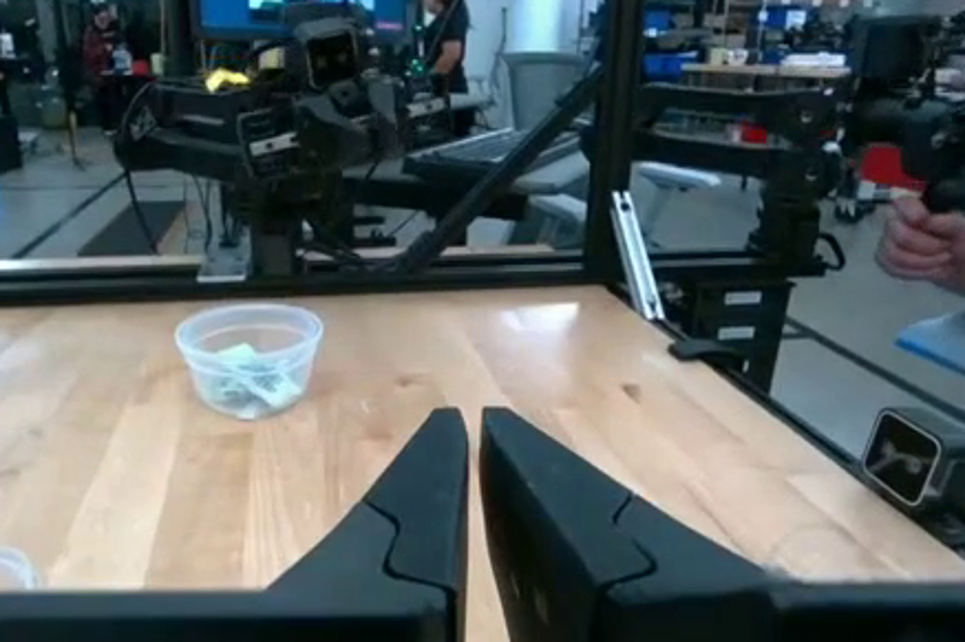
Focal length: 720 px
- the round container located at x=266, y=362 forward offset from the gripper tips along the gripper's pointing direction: 0.358 m
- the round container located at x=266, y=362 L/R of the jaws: Left
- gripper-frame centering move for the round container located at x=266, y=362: 0.106 m to the left, 0.153 m down
